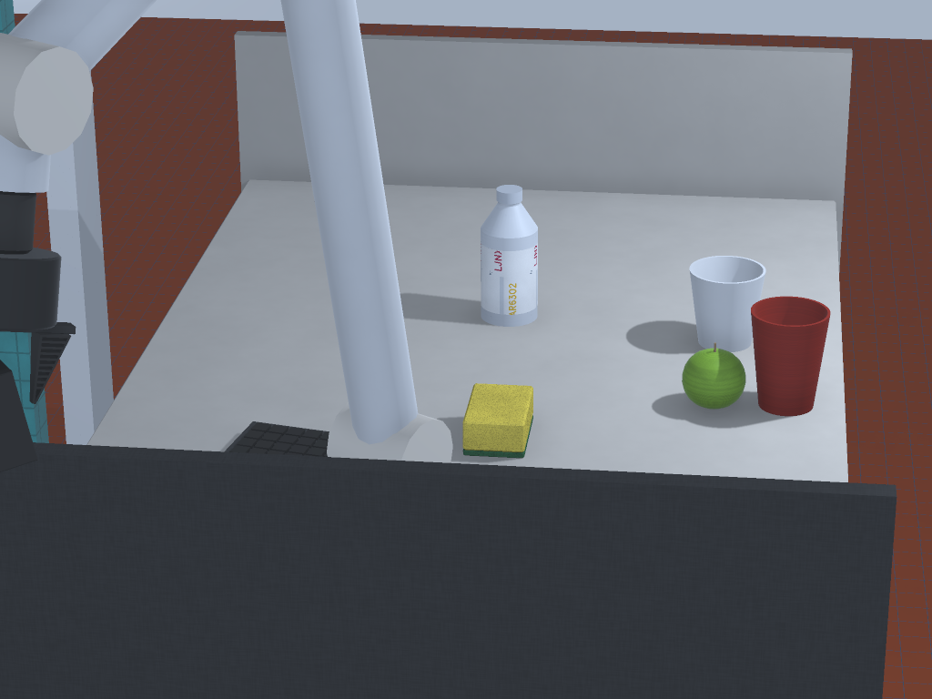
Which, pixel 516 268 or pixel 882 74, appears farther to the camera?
pixel 882 74

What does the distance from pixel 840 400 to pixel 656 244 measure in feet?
1.641

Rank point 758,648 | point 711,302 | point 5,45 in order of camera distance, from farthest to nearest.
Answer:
point 711,302 → point 758,648 → point 5,45

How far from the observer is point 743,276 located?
9.102ft

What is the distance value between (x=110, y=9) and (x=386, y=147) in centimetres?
148.8

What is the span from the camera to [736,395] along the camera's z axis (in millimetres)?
2586

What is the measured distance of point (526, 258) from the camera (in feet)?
9.160

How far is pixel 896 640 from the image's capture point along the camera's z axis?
3.911 meters

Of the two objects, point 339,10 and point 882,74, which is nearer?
point 339,10

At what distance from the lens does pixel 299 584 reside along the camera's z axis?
6.327 feet

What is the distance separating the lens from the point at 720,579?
1881 millimetres

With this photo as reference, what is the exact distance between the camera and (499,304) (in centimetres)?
281.0

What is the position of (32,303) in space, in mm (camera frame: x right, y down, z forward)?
(-310, -33, 1746)

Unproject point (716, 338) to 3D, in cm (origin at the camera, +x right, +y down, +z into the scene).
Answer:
(28.1, -1.3, 274.0)

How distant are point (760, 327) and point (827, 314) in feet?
0.241

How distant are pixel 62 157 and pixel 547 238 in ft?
3.402

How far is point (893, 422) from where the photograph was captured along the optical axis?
4.661 m
